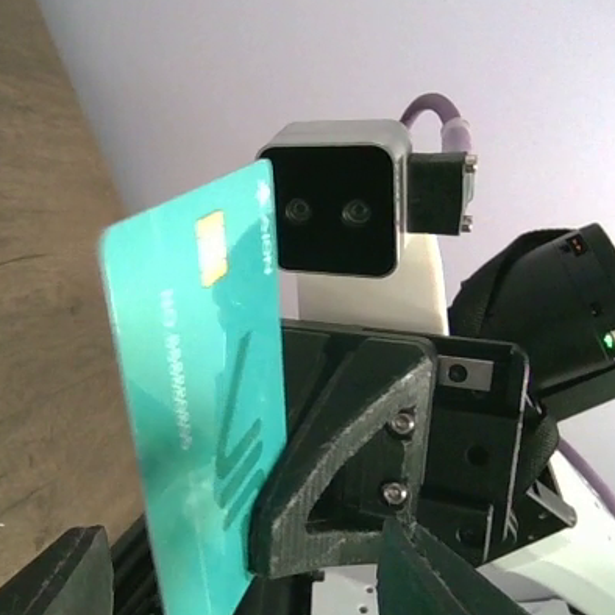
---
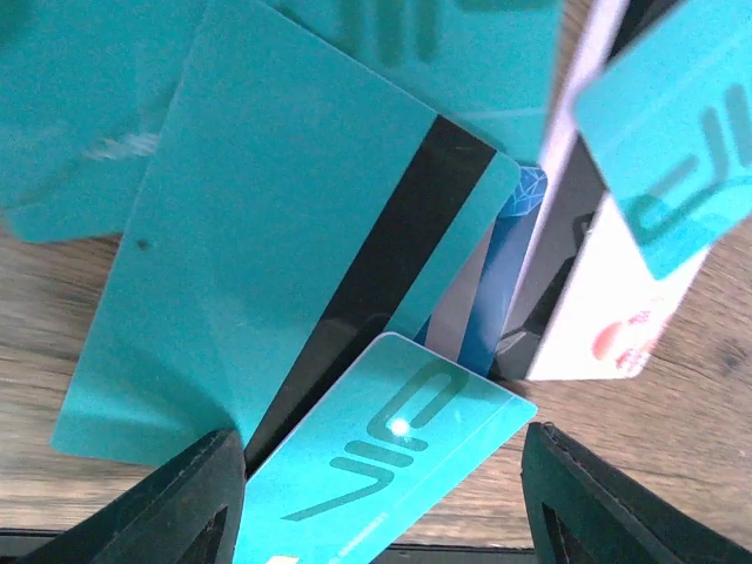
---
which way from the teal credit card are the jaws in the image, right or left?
Left
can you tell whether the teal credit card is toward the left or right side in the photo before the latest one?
Left
